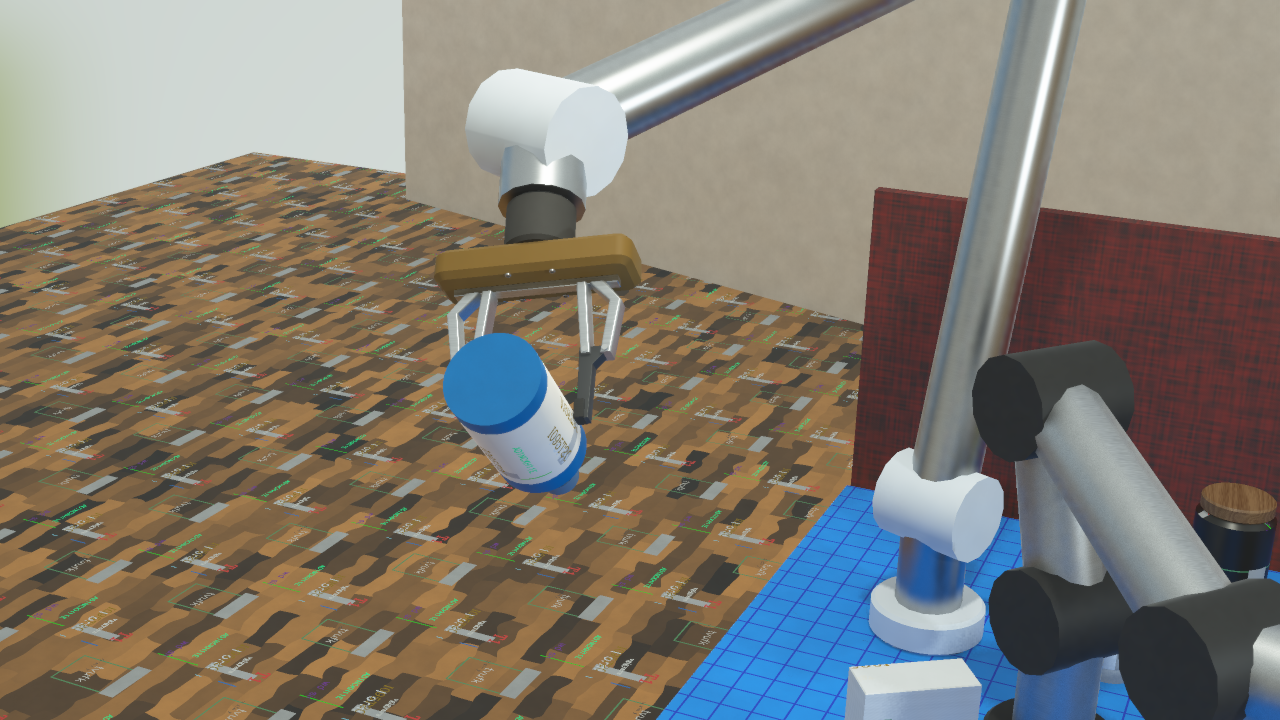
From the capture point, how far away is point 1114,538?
1154mm

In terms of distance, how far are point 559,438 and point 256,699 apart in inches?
80.13

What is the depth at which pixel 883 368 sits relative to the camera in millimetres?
1949

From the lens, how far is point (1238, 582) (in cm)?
109.5

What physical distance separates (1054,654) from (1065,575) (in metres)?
0.07

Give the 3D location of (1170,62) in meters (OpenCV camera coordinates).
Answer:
(1.421, -0.797, 4.264)

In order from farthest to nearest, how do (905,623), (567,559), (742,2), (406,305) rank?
(406,305), (567,559), (905,623), (742,2)

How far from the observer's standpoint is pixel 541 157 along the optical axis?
1.20 m

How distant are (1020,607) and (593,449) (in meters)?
2.81

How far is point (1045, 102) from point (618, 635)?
1.96 m

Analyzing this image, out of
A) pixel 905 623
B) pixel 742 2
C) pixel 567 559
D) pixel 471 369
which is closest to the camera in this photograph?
pixel 471 369

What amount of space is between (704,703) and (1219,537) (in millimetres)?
542

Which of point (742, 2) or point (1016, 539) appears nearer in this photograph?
point (742, 2)

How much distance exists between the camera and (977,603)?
1600mm

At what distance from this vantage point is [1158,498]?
3.821 feet

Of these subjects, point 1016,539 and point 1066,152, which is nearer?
point 1016,539

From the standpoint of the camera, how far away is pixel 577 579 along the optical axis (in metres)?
3.43

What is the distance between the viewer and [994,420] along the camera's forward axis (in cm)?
132.5

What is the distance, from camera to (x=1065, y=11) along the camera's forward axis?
4.739 feet

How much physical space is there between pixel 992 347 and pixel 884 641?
316mm

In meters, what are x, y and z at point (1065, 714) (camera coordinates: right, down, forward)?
(0.359, 0.299, 1.342)

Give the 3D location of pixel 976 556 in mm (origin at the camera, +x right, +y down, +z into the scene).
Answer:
(329, 192, 1557)

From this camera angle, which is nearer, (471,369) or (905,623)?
(471,369)
